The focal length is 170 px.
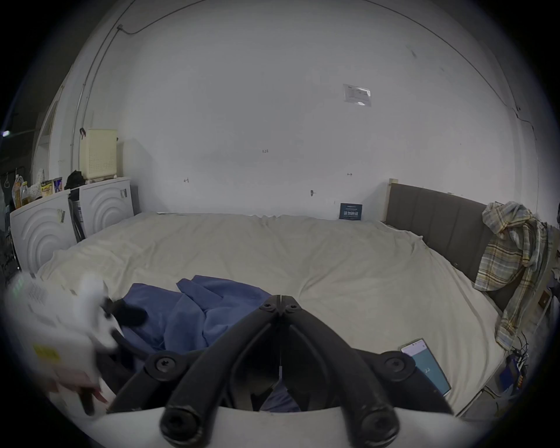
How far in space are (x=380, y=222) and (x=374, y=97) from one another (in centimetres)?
96.9

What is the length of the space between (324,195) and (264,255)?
2.453 feet

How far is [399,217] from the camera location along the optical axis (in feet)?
2.90

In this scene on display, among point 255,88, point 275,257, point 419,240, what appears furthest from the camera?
point 255,88

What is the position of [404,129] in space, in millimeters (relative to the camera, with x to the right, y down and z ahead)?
(1007, -764, 944)

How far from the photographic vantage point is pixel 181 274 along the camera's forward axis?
443mm

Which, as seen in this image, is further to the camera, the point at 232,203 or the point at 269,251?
the point at 232,203

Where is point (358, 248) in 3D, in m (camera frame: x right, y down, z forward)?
(0.335, 0.105, 0.657)

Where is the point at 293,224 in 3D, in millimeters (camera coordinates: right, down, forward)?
(76, 1, 951)

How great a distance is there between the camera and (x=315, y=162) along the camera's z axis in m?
1.09

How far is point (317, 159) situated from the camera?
108.2cm

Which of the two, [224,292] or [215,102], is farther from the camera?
[215,102]

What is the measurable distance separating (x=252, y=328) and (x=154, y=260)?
0.61m

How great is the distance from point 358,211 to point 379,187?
25.8 cm

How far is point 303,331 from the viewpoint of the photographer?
68mm

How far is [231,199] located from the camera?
1193 millimetres

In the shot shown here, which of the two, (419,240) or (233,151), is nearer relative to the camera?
(419,240)

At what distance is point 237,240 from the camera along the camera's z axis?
71.4 cm

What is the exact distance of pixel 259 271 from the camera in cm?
49.7

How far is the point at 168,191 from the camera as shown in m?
1.20

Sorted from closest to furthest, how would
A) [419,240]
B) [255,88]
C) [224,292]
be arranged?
[224,292]
[419,240]
[255,88]

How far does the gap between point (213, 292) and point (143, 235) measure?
647 millimetres

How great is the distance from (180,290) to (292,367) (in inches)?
15.73
